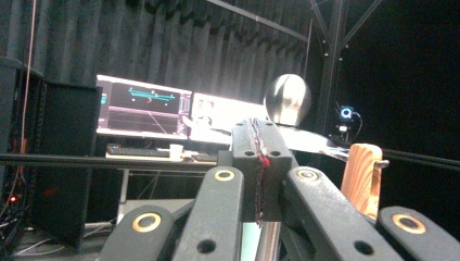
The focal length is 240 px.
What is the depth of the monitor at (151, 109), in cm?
144.3
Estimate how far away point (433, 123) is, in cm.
104.5
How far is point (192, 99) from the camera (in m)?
1.616
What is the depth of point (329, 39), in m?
1.465
